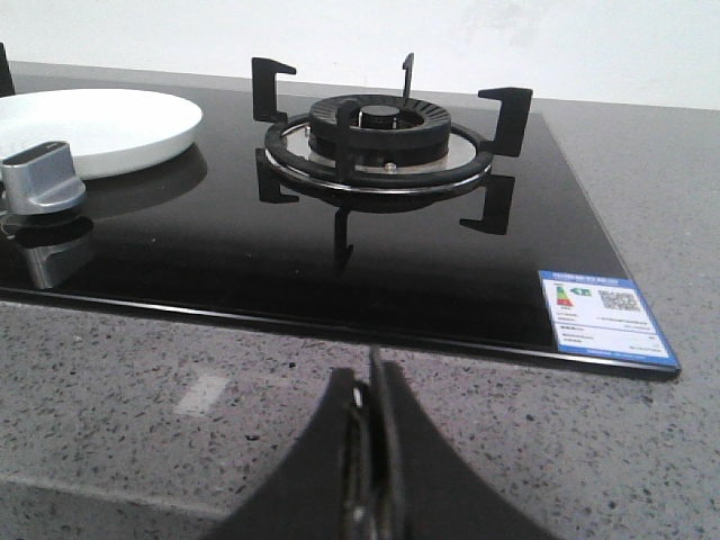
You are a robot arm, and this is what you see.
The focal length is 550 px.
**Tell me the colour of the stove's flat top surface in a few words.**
Glossy black

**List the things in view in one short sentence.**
There is a stove with a burner, a round dish, a knob and a printed label on a speckled countertop, with dark gripper fingers in front.

**At what distance from the camera does the burners near (377, 140) appear? I need it in inches. Tell me briefly.**
The burners near (377, 140) sit about 15.1 inches away.

**Which is further off, point (53, 433) or point (30, 136)? Tell me briefly.**
Point (30, 136), I'd say.

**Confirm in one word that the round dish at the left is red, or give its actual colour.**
White

**Camera-to-point (523, 338) range? I need it in inches. Tell me briefly.**
Estimated at 9.2 inches.

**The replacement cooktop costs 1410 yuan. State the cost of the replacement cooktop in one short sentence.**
The replacement cooktop costs 1410 yuan.

**Is point (32, 132) further back in the scene than point (45, 222)? (Y/N)**
Y

